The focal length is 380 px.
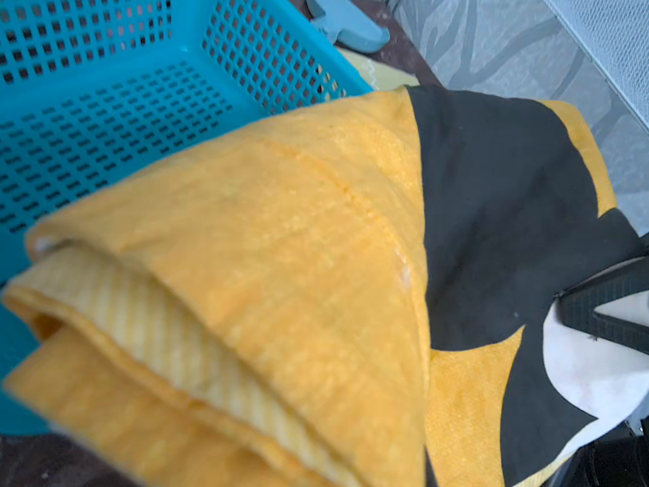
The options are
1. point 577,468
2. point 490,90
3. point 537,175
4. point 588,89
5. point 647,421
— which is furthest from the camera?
point 490,90

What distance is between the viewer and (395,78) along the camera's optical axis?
594 mm

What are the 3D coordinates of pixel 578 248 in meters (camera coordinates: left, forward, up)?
(-0.134, 0.184, -0.003)

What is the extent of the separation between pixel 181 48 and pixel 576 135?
41.1 cm

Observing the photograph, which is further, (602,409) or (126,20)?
(126,20)

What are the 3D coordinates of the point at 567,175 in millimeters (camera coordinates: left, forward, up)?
(-137, 197, 36)

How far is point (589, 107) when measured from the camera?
0.571 metres

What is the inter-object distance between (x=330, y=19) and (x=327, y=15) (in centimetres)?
1.0

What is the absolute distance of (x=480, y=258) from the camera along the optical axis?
0.185 meters

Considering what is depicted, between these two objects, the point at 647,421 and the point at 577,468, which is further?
the point at 577,468

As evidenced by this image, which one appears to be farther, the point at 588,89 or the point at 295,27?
the point at 588,89

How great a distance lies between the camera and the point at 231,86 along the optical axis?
0.452 metres

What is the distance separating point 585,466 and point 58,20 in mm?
631

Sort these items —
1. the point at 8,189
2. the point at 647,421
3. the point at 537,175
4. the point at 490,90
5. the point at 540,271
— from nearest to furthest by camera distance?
the point at 540,271
the point at 537,175
the point at 8,189
the point at 647,421
the point at 490,90

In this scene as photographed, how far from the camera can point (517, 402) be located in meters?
0.170

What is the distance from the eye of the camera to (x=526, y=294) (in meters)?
0.175

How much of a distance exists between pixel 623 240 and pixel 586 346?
0.059 m

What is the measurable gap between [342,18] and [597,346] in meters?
0.566

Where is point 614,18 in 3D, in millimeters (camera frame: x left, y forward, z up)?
(-403, 476, 293)

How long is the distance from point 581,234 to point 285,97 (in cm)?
33.0

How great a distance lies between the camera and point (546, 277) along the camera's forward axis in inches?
6.94

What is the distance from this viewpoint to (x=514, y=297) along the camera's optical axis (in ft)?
0.582

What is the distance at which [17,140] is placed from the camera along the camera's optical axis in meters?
0.338
